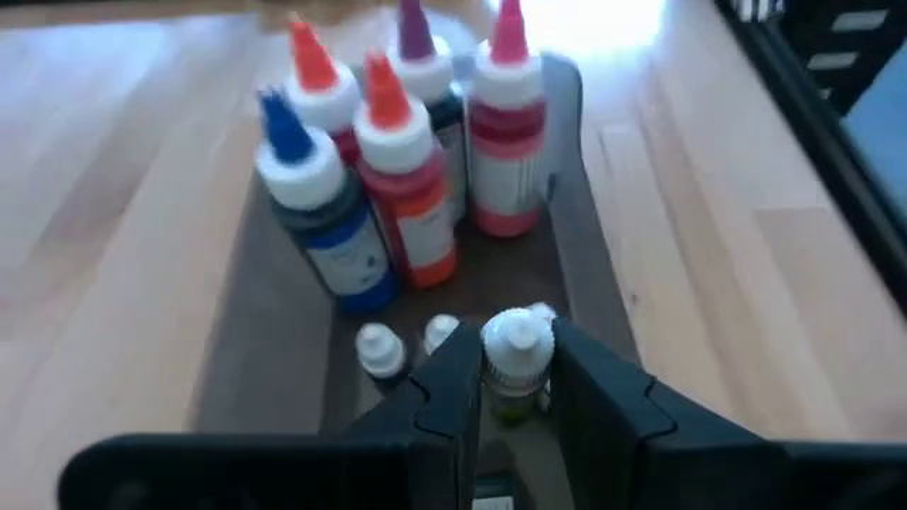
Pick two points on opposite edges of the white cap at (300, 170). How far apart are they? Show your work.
Real span ≈ 2.6 cm
Opposite edges: (266, 185), (337, 156)
Apparent span = √((337 - 266)² + (185 - 156)²) = 77 px
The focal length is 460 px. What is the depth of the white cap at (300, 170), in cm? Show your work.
Distance from the camera = focal length × real span / apparent span = 460 × 2.6 / 77 = 15.5 cm
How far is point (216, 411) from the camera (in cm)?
21.0
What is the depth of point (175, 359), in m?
0.227
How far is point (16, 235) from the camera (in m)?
0.281
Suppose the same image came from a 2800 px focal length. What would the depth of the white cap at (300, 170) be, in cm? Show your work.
Distance from the camera = focal length × real span / apparent span = 2800 × 2.6 / 77 = 94.5 cm
